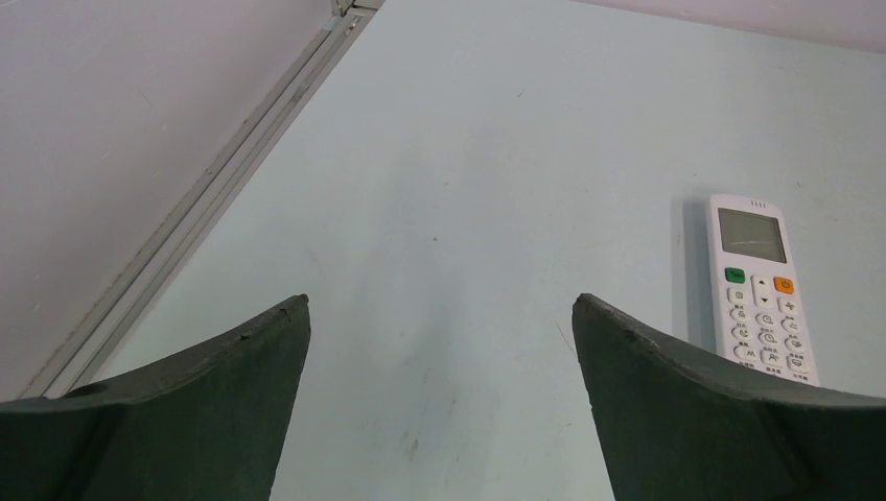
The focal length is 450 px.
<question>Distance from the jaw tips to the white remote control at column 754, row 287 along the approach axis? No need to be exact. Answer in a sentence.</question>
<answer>The approach-axis offset between the TCP and the white remote control at column 754, row 287 is 0.06 metres.</answer>
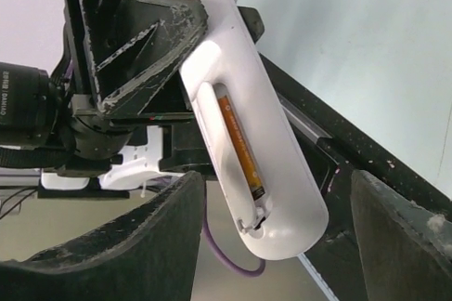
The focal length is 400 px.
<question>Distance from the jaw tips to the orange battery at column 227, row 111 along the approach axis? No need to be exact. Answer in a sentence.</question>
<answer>The approach-axis offset between the TCP and the orange battery at column 227, row 111 is 0.03 metres.</answer>
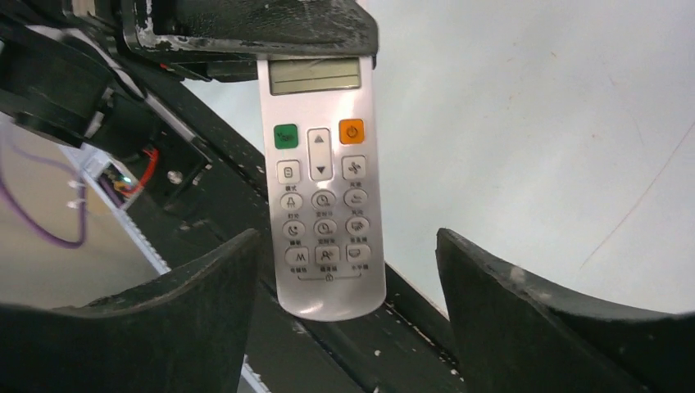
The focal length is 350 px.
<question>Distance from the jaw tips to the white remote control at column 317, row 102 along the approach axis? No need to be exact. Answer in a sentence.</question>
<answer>The approach-axis offset between the TCP and the white remote control at column 317, row 102 is 0.03 metres.</answer>
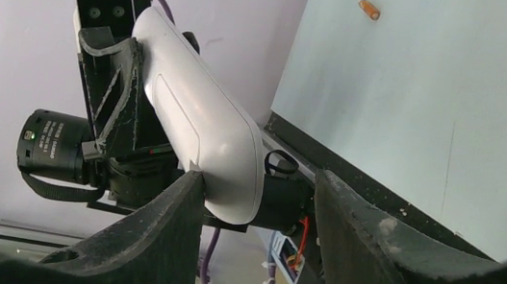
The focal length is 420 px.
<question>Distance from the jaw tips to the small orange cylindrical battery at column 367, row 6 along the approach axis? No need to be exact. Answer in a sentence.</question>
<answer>The approach-axis offset between the TCP and the small orange cylindrical battery at column 367, row 6 is 0.33 metres.</answer>
